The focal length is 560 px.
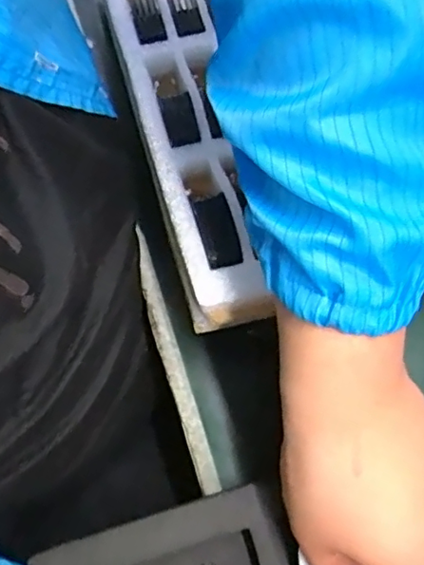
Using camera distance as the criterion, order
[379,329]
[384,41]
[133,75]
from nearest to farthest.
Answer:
[384,41]
[379,329]
[133,75]

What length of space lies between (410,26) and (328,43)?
0.085 feet

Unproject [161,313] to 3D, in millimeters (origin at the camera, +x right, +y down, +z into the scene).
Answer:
(-34, 20, 385)

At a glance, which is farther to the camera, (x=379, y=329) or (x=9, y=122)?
(x=9, y=122)

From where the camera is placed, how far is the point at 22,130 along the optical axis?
252mm

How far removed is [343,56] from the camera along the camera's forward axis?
18.0 centimetres

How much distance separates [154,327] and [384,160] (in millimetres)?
225

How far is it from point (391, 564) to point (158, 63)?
29.8cm

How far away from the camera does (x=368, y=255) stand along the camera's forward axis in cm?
20.7

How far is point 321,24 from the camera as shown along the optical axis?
0.581 ft

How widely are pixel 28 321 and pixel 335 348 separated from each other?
15.1cm

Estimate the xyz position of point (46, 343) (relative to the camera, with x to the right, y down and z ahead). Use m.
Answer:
(-0.087, 0.031, 0.299)

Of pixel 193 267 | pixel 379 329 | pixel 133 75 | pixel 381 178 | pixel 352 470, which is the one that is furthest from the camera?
pixel 133 75

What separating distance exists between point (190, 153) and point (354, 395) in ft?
0.54

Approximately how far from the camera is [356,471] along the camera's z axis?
0.804 ft

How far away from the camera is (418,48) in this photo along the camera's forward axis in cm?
17.4

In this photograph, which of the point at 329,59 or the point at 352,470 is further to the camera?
the point at 352,470

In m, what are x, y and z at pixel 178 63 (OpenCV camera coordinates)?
(-0.021, -0.137, 0.338)

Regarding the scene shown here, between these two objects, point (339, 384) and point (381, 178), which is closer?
point (381, 178)

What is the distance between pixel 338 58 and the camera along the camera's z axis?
0.18m

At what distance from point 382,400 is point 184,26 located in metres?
0.26

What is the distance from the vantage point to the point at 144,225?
39.3cm

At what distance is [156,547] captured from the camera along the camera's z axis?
1.058 ft
